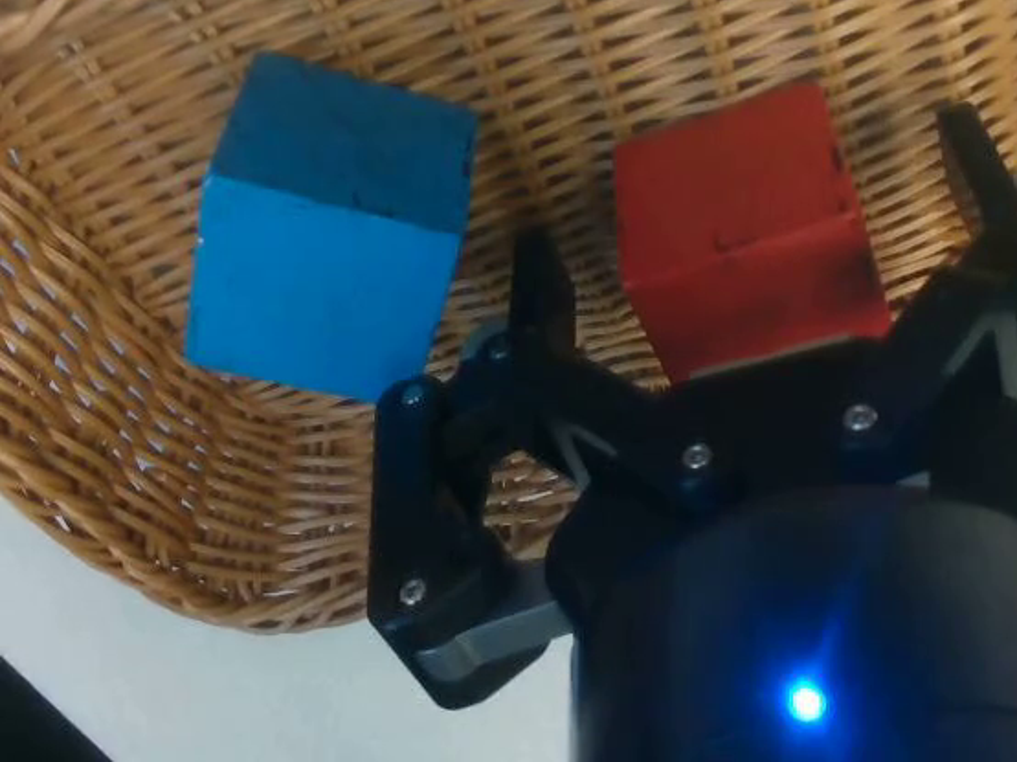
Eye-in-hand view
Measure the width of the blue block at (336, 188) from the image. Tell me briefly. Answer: The blue block at (336, 188): about 4.8 cm.
